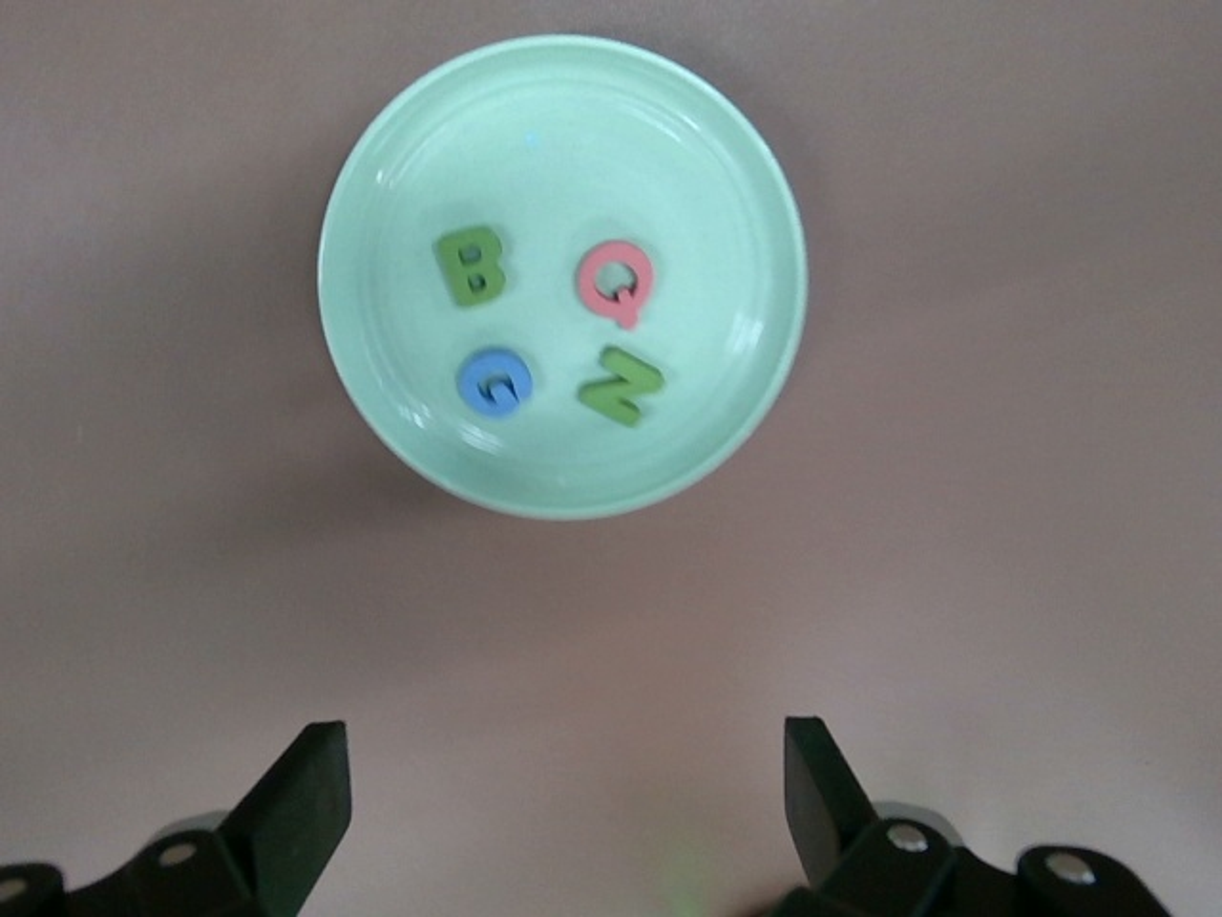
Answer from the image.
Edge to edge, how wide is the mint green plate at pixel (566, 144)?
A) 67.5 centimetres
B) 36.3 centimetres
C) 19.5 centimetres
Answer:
C
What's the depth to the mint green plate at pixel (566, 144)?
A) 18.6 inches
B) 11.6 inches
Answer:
B
